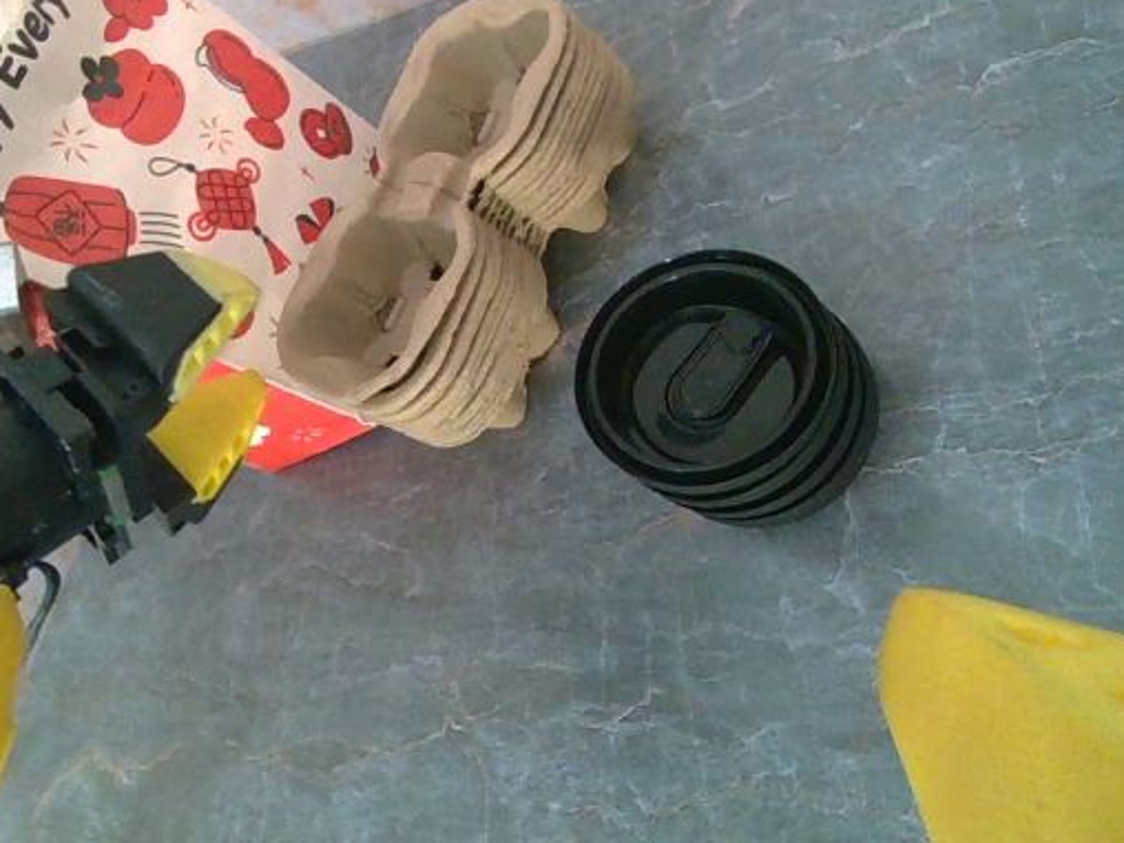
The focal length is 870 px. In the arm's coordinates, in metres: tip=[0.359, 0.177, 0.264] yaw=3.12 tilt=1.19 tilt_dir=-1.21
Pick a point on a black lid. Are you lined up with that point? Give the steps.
Black lid: at (724, 386)
Where the gripper would land if it went straight down: (1039, 783)
Gap right in the image ≈ -0.047 m
Gap up in the image ≈ 0.124 m
Image right, in the arm's axes = (cos(yaw), sin(yaw)) = (cos(3.12), sin(3.12)) = (-1.000, 0.022)
Image up, in the arm's axes = (-sin(yaw), cos(yaw)) = (-0.022, -1.000)
Move = gap right · image right + gap up · image up = -0.047 · (-1.000, 0.022) + 0.124 · (-0.022, -1.000) = (0.044, -0.125) m
New position = tip + move = (0.359, 0.177) + (0.044, -0.125) = (0.403, 0.052) m
Distance to move = √(0.044² + (-0.125)²) = 0.133 m
Lined up (within 0.02 m)? 0.133 ≥ 0.02, so no
